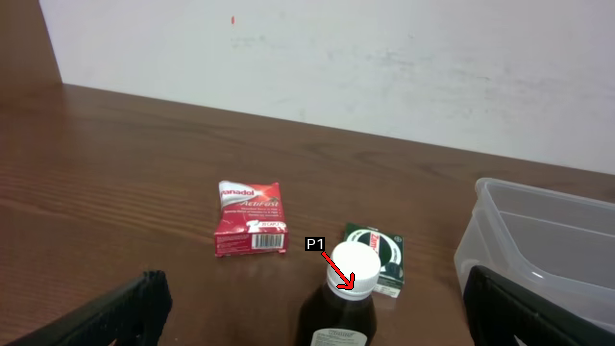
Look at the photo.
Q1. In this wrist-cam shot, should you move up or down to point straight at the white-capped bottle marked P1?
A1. down

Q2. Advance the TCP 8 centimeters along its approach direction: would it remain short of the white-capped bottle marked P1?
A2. no

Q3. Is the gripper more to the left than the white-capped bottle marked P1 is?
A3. yes

